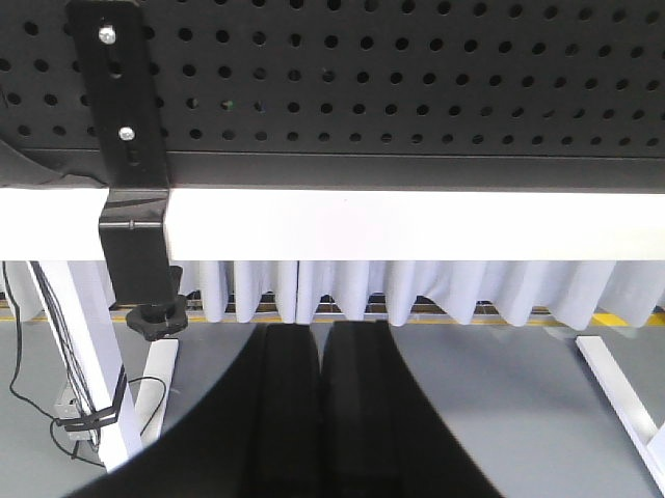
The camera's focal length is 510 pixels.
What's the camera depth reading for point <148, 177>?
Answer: about 25.8 centimetres
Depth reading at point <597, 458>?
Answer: about 109.0 centimetres
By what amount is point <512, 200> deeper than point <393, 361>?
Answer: about 18.3 centimetres
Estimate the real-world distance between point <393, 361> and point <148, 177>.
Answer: about 19.7 centimetres
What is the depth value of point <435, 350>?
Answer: about 130.4 centimetres
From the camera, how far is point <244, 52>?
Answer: about 23.0 centimetres
